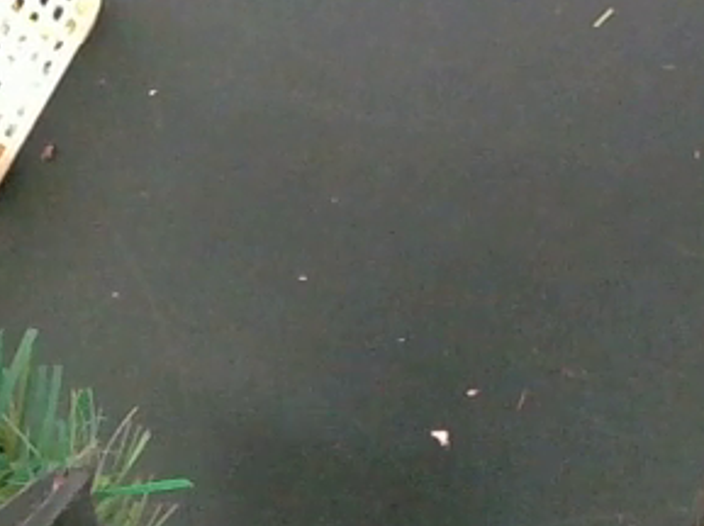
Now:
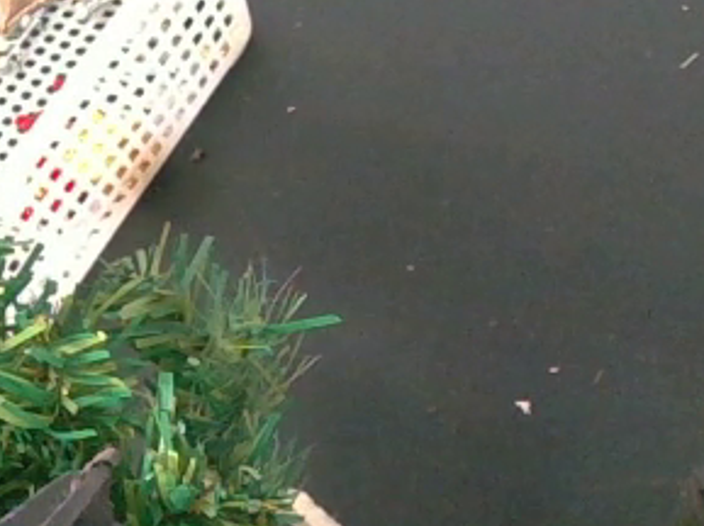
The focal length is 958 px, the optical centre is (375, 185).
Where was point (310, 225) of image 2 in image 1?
[184, 231]
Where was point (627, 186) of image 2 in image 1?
[541, 170]
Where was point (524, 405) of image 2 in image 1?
[442, 436]
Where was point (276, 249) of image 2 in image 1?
[147, 260]
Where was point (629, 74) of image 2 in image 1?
[536, 36]
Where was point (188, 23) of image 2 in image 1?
out of view
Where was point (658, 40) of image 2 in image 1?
out of view
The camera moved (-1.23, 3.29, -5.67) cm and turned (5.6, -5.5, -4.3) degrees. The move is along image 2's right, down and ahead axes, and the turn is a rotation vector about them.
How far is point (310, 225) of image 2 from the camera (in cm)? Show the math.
Match in image 1: (184, 231)
Lens distortion: small
With the camera's turn undone = (184, 231) rotated by (-5.6, 5.5, 4.3) degrees = (270, 313)
Parallax in y = 313 - 225 = 88 px
Pixels from centre = 313 - 185 = 128 px
Depth = (focal length * move down - pixels from centre * move ahead) / parallax = (958 * 3.29 - 128 * (-5.67)) / 88 = (3151.82 - (-725.76)) / 88 = 3877.58 / 88 = 44.1 cm
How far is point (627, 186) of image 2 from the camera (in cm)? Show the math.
Match in image 1: (541, 170)
Lens distortion: small
With the camera's turn undone = (541, 170) rotated by (-5.6, 5.5, 4.3) degrees = (636, 281)
Parallax in y = 281 - 186 = 95 px
Pixels from centre = 281 - 185 = 96 px
Depth = (focal length * move down - pixels from centre * move ahead) / parallax = (958 * 3.29 - 96 * (-5.67)) / 95 = (3151.82 - (-544.32)) / 95 = 3696.14 / 95 = 38.9 cm
